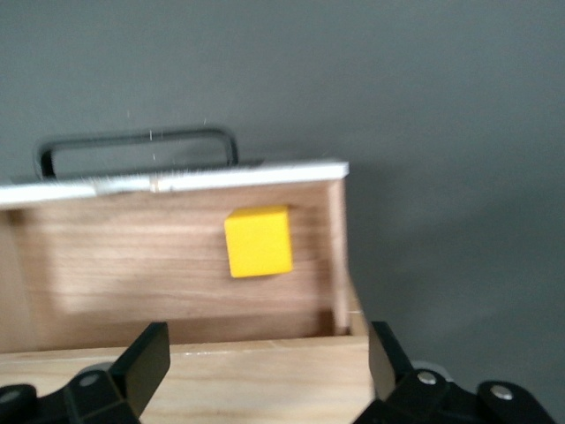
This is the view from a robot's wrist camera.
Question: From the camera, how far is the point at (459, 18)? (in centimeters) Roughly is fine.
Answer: 38 centimeters

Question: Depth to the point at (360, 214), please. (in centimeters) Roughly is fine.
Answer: 44 centimeters

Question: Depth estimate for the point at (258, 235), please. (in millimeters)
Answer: 267 millimeters

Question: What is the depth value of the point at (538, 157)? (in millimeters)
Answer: 418 millimeters

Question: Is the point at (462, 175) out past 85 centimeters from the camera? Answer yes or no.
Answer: no

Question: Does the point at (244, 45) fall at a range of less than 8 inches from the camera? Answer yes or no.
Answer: no

